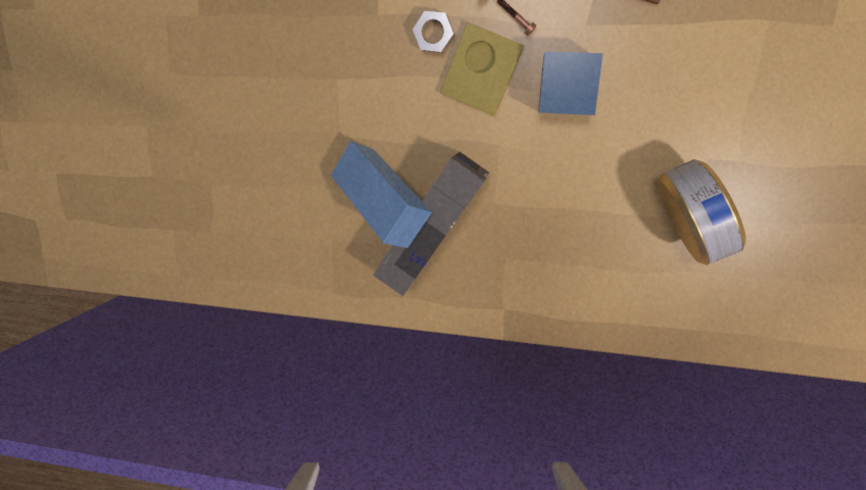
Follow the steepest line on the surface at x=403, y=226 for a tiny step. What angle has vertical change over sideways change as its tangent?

52°.

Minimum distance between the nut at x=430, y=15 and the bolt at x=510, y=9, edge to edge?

1.7 inches.

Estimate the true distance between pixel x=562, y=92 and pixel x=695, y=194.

5.2 inches.

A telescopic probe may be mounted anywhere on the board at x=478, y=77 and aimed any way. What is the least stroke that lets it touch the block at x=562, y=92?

0.8 inches.

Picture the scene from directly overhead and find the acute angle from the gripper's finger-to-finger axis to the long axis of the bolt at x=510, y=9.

41°.

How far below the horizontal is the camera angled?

71°.

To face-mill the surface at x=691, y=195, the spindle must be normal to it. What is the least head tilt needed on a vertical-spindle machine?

38°.

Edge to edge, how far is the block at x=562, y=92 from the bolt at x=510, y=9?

0.9 inches.

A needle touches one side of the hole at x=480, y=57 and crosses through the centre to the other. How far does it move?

1.1 inches.

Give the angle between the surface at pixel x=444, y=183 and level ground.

0°.

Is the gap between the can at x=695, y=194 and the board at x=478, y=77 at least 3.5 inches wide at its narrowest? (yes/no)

Yes.

